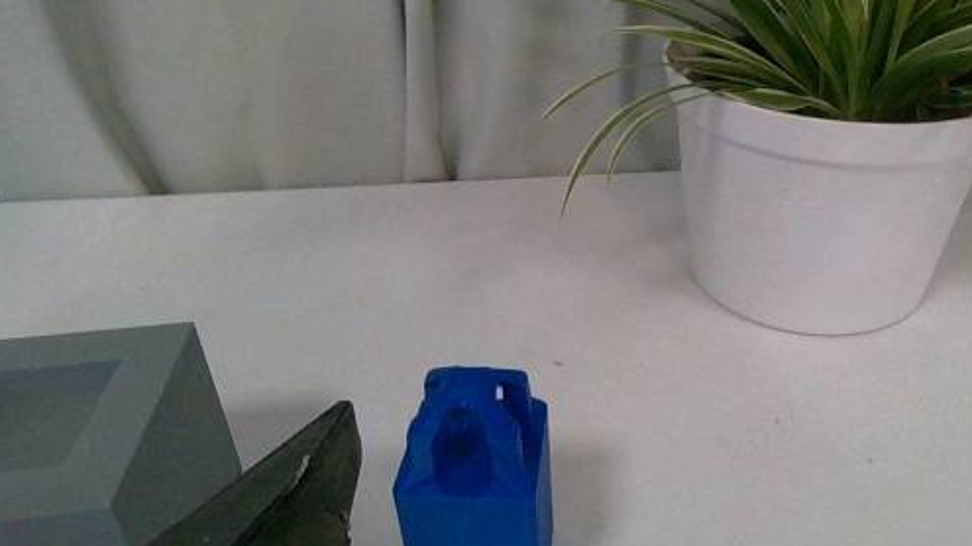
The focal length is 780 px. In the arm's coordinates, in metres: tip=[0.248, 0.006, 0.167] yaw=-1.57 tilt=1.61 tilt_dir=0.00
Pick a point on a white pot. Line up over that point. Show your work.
White pot: pixel (831, 217)
Where the gripper would land: below the picture
Gap right in the picture ≈ 0.099 m
Gap up in the picture ≈ 0.262 m
Picture right, in the arm's axes = (cos(yaw), sin(yaw)) = (cos(-1.57), sin(-1.57)) = (0.001, -1.000)
Picture up, in the arm's axes = (-sin(yaw), cos(yaw)) = (1.000, 0.001)
Move = gap right × picture right + gap up × picture up = 0.099 × (0.001, -1.000) + 0.262 × (1.000, 0.001) = (0.262, -0.099) m
Goal = tip + move = (0.248, 0.006) + (0.262, -0.099) = (0.510, -0.093) m
Distance to move = √(0.262² + (-0.099)²) = 0.280 m
Already lined up (within 0.02 m)? 0.280 ≥ 0.02, so no
